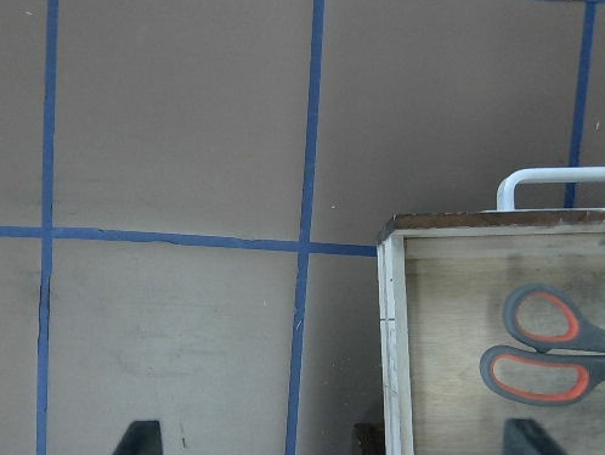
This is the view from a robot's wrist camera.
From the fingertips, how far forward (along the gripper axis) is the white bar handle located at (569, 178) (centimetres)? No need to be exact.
25 cm.
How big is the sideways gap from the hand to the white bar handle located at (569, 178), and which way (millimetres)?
174 mm to the right.
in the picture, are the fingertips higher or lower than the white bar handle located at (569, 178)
Lower.
